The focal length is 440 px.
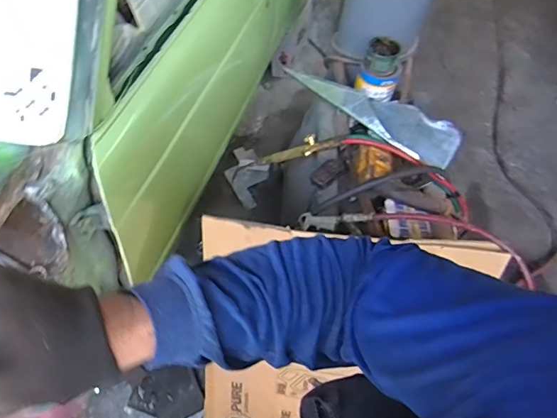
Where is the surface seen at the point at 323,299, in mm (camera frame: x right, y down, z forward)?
(32, 71, 352)

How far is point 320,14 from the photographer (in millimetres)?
2664

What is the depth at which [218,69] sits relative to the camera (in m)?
1.202

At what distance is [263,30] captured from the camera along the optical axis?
1.306 meters

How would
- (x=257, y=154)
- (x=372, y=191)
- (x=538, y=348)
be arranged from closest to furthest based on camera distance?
(x=538, y=348), (x=372, y=191), (x=257, y=154)

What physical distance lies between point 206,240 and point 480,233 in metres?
0.557

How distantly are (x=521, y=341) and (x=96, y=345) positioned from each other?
23.3cm

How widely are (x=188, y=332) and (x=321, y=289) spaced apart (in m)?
0.112

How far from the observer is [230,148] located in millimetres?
2029

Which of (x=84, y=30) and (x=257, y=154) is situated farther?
(x=257, y=154)

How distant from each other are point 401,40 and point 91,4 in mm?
893

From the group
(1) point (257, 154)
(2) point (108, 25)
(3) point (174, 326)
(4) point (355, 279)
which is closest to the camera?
(3) point (174, 326)

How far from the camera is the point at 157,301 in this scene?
0.952ft

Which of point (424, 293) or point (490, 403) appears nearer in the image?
point (490, 403)

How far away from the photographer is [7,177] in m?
0.576

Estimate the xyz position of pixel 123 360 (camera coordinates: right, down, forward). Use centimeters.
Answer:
(-10.1, 9.8, 27.2)

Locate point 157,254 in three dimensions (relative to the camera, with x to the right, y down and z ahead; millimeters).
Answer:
(-310, 114, 1068)

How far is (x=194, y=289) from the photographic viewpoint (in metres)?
0.300

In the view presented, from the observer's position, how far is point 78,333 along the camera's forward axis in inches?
9.68

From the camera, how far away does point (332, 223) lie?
107.1cm

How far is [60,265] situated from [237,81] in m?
0.831

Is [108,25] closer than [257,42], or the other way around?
[108,25]

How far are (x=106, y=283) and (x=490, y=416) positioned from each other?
77.5 centimetres
